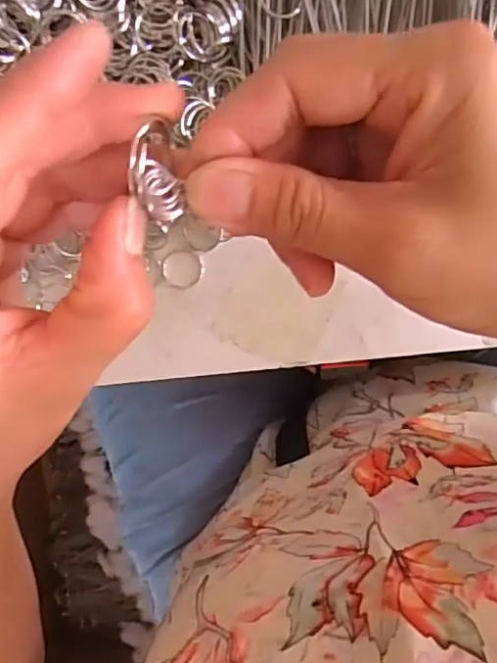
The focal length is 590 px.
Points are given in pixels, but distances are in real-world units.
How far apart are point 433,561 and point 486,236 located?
133 millimetres

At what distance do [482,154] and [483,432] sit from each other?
20.4 cm

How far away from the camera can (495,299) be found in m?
0.15

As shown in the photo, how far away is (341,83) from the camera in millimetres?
142

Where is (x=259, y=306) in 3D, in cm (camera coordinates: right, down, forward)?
(0.7, -1.5, 35.9)

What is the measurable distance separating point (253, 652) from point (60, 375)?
0.13 metres

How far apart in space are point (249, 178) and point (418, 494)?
168mm

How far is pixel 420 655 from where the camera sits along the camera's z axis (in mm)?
186

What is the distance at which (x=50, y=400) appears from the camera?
0.16 metres

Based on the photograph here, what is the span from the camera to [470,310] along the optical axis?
15.3cm

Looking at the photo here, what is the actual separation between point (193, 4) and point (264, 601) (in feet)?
1.01

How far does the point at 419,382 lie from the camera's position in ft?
1.31

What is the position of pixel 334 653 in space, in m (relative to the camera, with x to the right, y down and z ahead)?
(0.029, 0.110, 0.204)

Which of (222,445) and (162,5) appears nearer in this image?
(162,5)

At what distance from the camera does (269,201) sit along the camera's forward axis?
151mm

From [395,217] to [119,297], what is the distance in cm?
7.1

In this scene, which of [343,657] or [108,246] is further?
[343,657]

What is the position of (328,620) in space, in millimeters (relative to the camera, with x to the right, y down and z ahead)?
(28, 103, 213)

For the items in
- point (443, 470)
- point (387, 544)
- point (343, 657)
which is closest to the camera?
point (343, 657)

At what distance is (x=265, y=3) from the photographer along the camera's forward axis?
32.5 centimetres

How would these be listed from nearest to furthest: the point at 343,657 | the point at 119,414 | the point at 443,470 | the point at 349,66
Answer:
the point at 349,66 < the point at 343,657 < the point at 443,470 < the point at 119,414

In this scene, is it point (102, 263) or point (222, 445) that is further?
point (222, 445)

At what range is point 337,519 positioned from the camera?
25.8 cm
